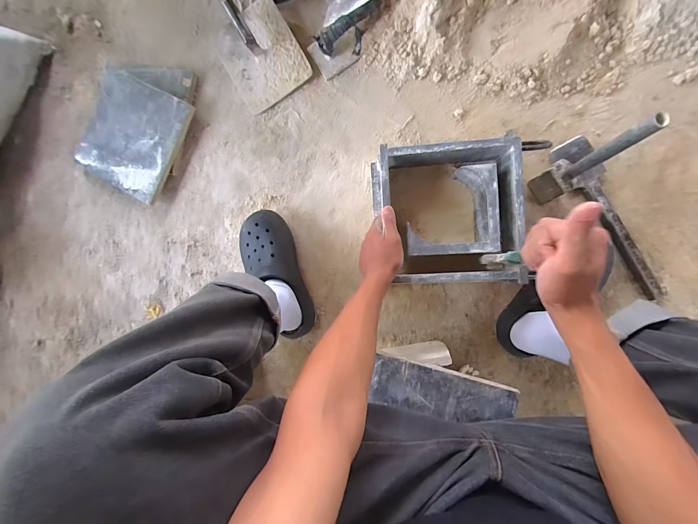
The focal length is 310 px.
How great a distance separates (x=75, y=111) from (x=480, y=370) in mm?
1179

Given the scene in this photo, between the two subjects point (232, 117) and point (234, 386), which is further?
point (232, 117)

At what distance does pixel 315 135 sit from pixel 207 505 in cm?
66.2

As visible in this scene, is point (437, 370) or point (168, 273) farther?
point (168, 273)

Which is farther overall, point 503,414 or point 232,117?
point 232,117

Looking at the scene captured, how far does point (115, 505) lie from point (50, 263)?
0.931 metres

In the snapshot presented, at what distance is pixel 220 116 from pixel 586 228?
29.83 inches

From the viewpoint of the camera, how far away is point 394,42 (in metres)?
0.650

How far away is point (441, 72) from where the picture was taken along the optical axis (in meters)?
0.646

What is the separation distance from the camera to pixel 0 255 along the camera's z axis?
869mm

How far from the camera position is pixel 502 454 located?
0.354 meters

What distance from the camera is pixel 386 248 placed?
48.7cm

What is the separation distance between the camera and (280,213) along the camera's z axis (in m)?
0.693

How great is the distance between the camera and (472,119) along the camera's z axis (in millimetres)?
636

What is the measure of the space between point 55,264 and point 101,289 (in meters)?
0.157

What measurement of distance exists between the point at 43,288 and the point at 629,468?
119.3 cm

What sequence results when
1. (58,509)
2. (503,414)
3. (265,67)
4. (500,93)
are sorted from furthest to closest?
(265,67)
(500,93)
(503,414)
(58,509)

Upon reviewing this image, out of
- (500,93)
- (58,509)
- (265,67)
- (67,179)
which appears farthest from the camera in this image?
(67,179)

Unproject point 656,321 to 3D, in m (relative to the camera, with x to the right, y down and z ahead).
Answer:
(0.427, 0.082, 0.428)

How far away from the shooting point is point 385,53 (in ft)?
2.169

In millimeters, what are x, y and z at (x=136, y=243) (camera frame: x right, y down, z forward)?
(-533, -47, 773)

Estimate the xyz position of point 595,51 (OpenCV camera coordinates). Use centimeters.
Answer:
(49.6, -42.2, 62.0)

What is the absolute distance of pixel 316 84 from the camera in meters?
0.697
